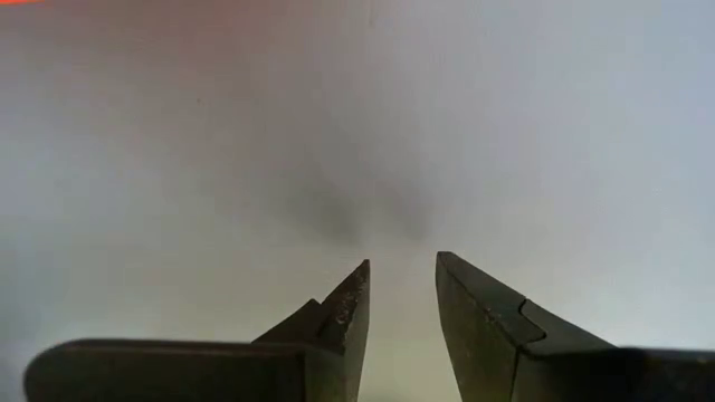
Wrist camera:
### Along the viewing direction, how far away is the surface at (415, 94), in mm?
100 millimetres.

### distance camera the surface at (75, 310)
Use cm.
11.7 centimetres.

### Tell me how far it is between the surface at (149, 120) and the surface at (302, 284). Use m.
0.067 metres.

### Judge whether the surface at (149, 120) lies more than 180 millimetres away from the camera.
Nope.

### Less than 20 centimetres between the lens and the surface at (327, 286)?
Yep.

